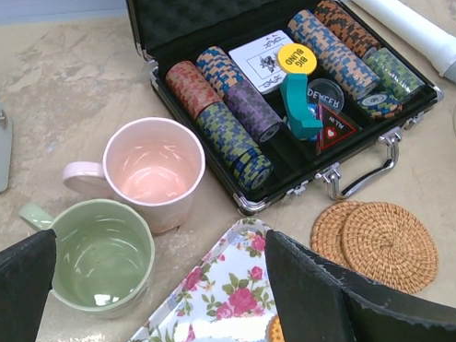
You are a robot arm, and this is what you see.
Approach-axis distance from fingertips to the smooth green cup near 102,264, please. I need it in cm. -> 8.9cm
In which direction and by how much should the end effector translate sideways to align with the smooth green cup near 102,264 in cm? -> left 6.5cm
